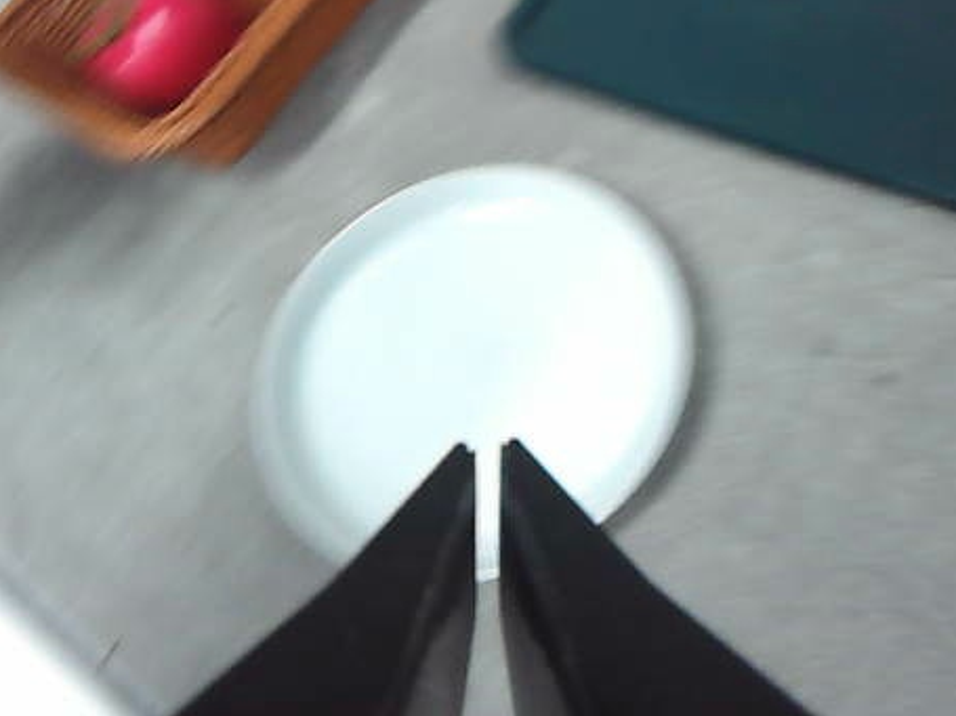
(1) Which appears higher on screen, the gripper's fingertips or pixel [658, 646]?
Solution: The gripper's fingertips
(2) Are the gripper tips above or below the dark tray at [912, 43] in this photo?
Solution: Below
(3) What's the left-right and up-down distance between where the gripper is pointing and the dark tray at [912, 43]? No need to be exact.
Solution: Right by 19 cm and up by 0 cm
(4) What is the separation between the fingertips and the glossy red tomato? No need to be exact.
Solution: About 43 cm
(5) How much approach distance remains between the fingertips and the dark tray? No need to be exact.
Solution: About 31 cm
